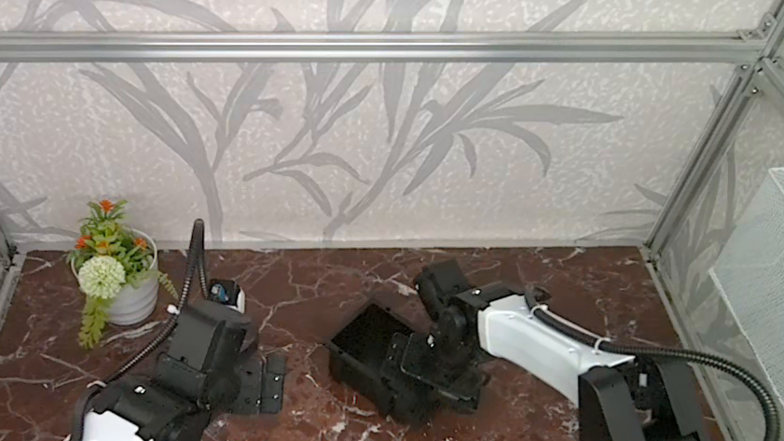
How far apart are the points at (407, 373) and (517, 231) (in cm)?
49.3
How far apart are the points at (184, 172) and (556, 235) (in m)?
0.689
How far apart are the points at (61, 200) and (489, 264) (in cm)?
76.3
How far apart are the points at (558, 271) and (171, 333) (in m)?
0.807
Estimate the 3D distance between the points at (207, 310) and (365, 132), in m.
0.582
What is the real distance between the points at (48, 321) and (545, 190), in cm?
87.8
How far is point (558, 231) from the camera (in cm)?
127.2
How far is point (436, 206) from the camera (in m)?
1.224
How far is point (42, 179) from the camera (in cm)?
116.1
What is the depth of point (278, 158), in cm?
114.5
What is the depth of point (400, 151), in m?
1.137
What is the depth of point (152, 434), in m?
0.561
